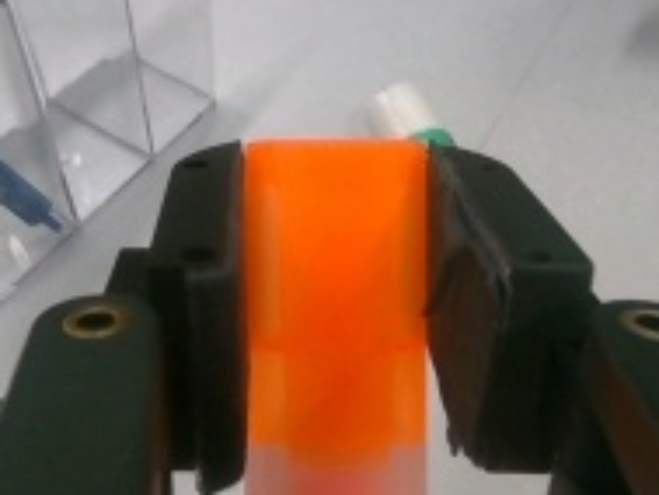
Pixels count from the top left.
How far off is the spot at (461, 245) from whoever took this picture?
8.7 cm.
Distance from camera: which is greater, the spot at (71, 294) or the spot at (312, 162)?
The spot at (71, 294).
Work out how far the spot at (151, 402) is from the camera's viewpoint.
6.4 cm.
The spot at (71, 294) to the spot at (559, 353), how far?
20.6 cm.
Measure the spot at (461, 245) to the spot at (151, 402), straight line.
4.0 cm.
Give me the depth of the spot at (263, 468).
8.7 cm.
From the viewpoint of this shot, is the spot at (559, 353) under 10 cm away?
Yes.
